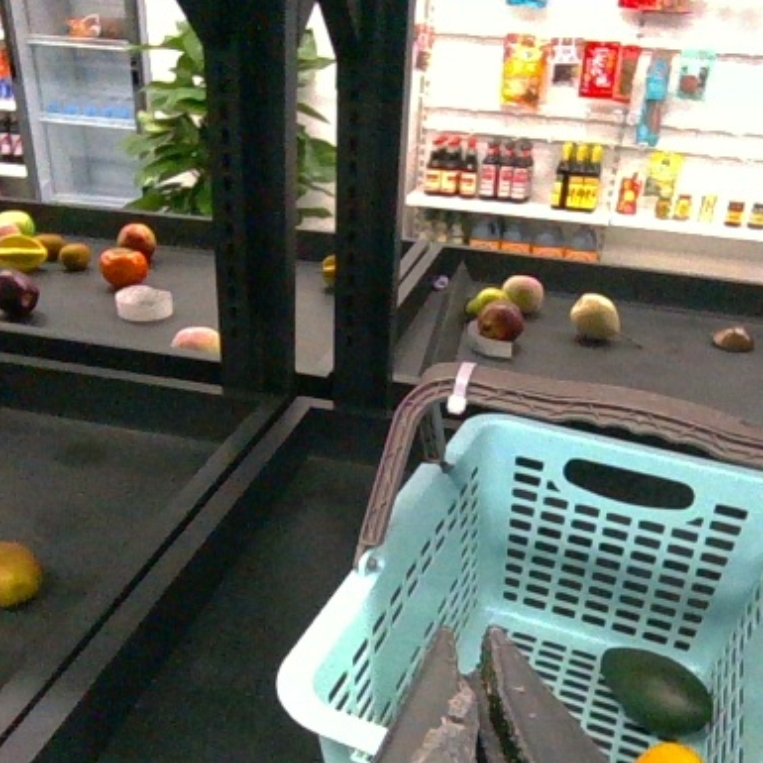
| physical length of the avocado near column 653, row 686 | 10 cm |
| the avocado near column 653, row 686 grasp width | 6 cm |
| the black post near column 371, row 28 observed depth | 78 cm |
